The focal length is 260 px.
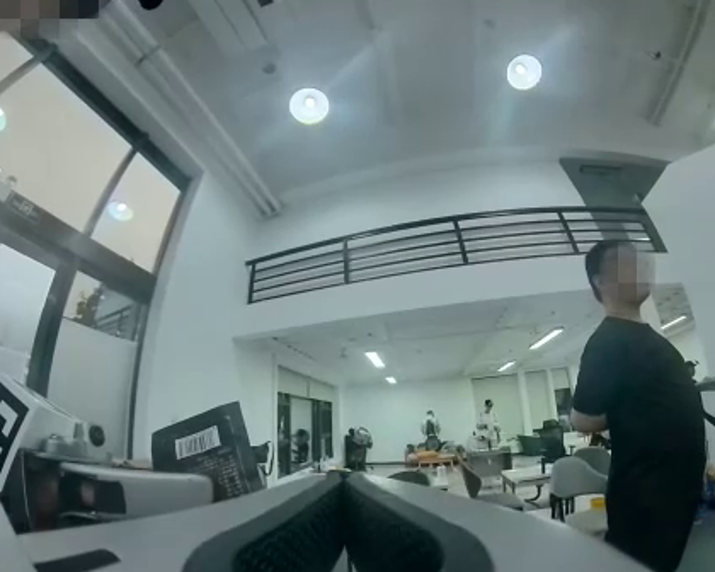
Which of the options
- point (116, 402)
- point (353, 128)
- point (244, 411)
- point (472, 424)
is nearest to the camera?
point (116, 402)

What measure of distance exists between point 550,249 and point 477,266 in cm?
123.5

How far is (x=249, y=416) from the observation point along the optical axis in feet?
11.279

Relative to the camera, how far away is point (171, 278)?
2729 millimetres

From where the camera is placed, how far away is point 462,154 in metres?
4.258

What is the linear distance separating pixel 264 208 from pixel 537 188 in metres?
4.734

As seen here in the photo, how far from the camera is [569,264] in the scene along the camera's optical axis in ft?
9.356

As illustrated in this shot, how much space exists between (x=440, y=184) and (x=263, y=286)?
335.3 centimetres

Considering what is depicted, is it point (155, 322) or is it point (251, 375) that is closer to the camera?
point (155, 322)

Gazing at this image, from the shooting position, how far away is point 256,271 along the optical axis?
4.215 metres

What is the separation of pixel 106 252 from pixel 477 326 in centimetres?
532.5

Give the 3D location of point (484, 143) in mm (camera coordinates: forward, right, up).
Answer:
(4099, 2120, 2473)

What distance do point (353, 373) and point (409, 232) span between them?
4.300 meters

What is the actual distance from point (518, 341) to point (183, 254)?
6.048m

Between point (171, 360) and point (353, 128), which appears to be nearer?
point (171, 360)

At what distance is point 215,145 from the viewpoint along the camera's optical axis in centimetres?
368.8

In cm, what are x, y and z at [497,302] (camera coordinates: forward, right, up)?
(292.3, 167.9, -14.0)

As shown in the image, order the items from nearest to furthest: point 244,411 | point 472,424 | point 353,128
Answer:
point 244,411
point 353,128
point 472,424

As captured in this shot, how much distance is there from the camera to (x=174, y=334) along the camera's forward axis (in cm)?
257.0

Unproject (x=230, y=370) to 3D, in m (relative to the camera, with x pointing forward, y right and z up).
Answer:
(3.323, -1.843, -1.164)

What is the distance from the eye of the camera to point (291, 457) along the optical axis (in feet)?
15.460

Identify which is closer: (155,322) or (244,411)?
(155,322)

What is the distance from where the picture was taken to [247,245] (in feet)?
14.380
